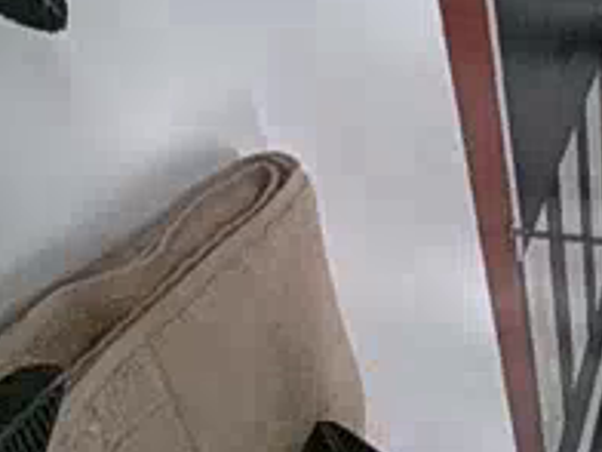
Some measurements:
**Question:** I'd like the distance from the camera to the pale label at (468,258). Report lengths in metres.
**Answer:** This photo doesn't show any pale label.

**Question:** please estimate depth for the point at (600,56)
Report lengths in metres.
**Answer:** 5.25 m

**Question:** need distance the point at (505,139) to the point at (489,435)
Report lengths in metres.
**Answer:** 2.79 m

